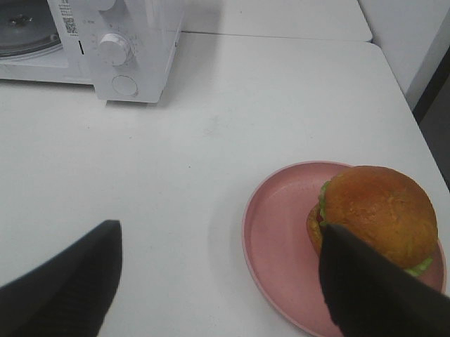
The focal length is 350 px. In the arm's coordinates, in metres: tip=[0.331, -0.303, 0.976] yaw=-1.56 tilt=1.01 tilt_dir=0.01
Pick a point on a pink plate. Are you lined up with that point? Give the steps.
Pink plate: pixel (280, 238)
Going straight down, the gripper lands: below the picture
Offset right in the picture ≈ 0.068 m
Offset up in the picture ≈ 0.106 m
Picture right, in the arm's axes = (cos(yaw), sin(yaw)) = (cos(-1.56), sin(-1.56)) = (0.011, -1.000)
Picture up, in the arm's axes = (-sin(yaw), cos(yaw)) = (1.000, 0.011)
Move = offset right · picture right + offset up · picture up = 0.068 · (0.011, -1.000) + 0.106 · (1.000, 0.011) = (0.107, -0.067) m
Goal = tip + move = (0.331, -0.303) + (0.107, -0.067) = (0.438, -0.370) m
Length of the move = √(0.107² + (-0.067)²) = 0.126 m
Lined up (within 0.02 m)? 0.126 ≥ 0.02, so no
